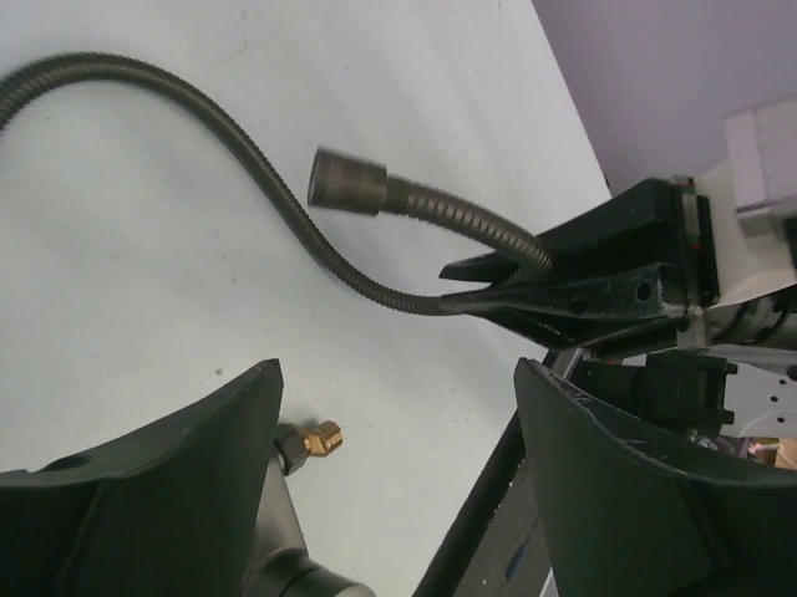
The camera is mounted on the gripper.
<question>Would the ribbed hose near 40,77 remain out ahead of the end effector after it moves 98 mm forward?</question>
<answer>yep</answer>
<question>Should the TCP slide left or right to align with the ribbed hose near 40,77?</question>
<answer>My answer: left.</answer>
